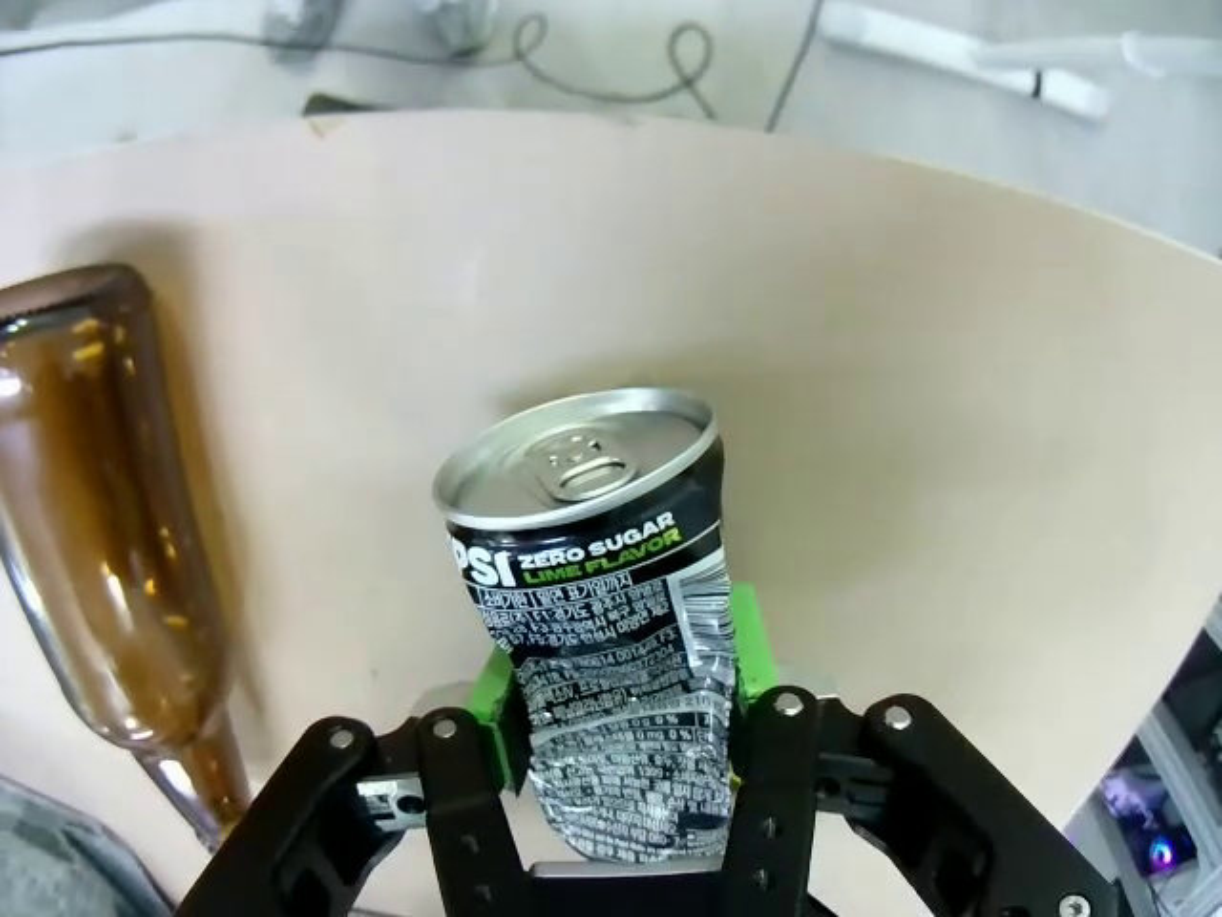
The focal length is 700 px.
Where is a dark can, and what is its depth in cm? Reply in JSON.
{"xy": [583, 507], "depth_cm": 10.6}
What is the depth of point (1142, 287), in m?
0.12
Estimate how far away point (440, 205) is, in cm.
12.6
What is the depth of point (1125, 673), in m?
0.18
